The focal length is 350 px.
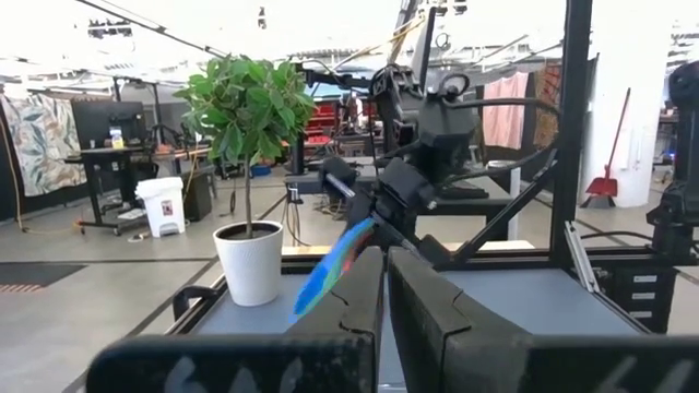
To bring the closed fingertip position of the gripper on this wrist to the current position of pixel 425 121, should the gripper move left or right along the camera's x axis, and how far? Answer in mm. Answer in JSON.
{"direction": "right", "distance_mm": 71}

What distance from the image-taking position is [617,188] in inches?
148.71

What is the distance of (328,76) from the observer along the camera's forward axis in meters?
1.276

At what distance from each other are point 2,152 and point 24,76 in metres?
0.964

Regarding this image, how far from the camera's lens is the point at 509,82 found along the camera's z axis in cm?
490.7

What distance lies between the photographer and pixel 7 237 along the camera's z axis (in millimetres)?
3928

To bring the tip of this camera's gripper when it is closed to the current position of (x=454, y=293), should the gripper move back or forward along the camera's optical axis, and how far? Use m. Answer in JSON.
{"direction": "back", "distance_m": 0.036}

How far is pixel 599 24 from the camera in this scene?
3494mm

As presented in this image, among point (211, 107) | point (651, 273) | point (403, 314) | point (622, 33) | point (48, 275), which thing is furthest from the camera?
point (622, 33)

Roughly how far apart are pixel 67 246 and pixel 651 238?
4590 mm

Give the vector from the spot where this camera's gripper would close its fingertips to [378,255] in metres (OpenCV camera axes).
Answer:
(-0.003, -0.003, -0.011)

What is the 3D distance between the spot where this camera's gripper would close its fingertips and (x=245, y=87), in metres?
0.509

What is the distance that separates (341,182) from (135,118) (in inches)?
174.93

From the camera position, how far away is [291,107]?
1.875ft

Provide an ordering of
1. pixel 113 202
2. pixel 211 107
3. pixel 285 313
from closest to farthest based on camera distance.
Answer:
pixel 211 107 < pixel 285 313 < pixel 113 202

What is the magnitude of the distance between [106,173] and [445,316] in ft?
17.049

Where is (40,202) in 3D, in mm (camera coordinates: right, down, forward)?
(-4113, 37, 4612)

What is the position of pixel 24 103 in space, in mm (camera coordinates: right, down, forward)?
(-4076, -1199, 4349)

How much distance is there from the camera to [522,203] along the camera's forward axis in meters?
0.740

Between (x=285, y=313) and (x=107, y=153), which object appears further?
(x=107, y=153)

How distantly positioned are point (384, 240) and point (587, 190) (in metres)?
4.254

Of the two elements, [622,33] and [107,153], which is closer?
[622,33]

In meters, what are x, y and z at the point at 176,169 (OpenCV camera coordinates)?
(-2.206, -0.375, 4.404)

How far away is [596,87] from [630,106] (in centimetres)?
38.9

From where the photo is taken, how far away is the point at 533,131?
179.40 inches

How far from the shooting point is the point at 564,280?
713 mm

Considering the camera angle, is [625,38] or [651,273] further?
[625,38]
